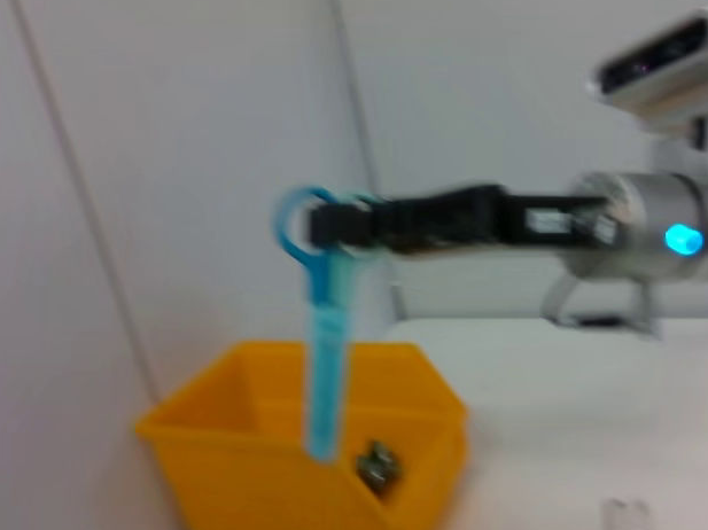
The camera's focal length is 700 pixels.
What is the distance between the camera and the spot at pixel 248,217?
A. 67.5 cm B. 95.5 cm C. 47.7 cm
A. 67.5 cm
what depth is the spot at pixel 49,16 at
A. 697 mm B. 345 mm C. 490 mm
C. 490 mm
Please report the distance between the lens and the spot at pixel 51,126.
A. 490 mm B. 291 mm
A. 490 mm
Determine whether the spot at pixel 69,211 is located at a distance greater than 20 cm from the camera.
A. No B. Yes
B. Yes
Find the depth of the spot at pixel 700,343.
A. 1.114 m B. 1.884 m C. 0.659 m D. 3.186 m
C. 0.659 m
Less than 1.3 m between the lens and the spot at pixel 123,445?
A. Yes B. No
A. Yes
